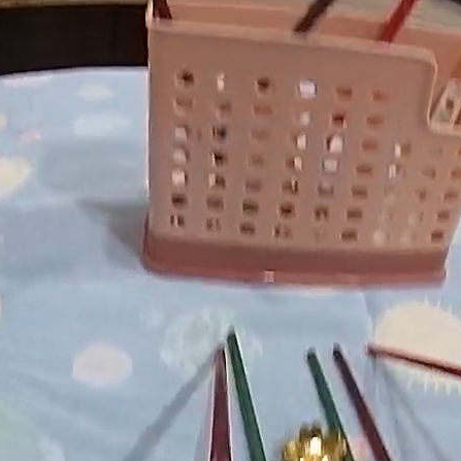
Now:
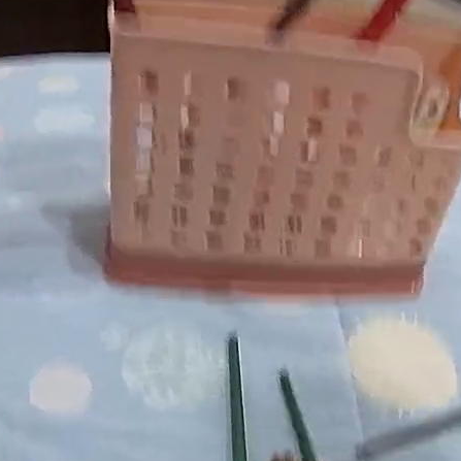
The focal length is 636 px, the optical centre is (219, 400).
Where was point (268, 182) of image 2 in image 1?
[297, 174]
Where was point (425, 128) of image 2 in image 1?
[443, 121]
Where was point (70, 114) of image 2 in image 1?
[106, 119]
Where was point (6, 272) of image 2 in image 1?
[49, 261]
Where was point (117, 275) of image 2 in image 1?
[154, 263]
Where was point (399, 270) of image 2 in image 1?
[423, 258]
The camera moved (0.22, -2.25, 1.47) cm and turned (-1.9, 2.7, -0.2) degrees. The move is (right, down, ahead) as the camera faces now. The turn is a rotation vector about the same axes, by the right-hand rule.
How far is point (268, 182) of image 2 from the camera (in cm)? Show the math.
In image 1: (297, 174)
Lens distortion: too large to triangulate
Estimated depth ≈ 29.1 cm
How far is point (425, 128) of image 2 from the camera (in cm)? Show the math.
In image 1: (443, 121)
Lens distortion: too large to triangulate
Estimated depth ≈ 32.0 cm
